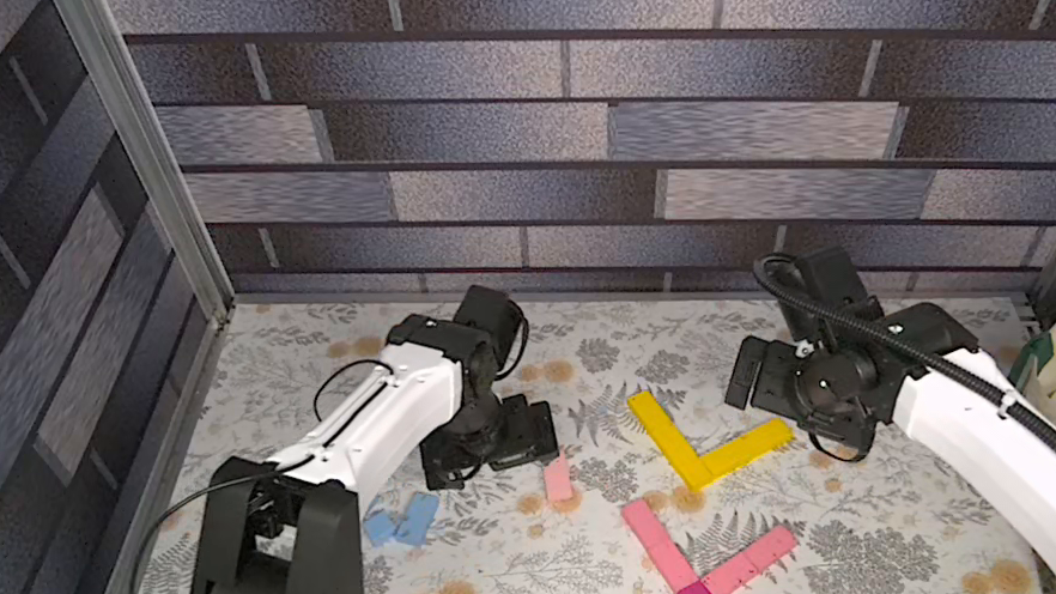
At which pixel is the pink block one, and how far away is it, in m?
(782, 538), 0.988 m
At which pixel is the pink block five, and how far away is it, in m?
(638, 515), 1.015 m
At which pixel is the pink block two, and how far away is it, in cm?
(723, 579), 95.2 cm
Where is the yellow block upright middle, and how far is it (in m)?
(692, 468), 1.053 m
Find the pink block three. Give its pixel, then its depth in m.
(675, 565), 0.968 m
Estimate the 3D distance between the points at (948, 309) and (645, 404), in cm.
47.0
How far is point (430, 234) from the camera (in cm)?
119.3
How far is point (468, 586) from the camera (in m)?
0.959
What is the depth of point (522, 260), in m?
1.228
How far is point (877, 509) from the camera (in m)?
1.020
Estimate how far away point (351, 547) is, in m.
0.541
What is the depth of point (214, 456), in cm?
107.0
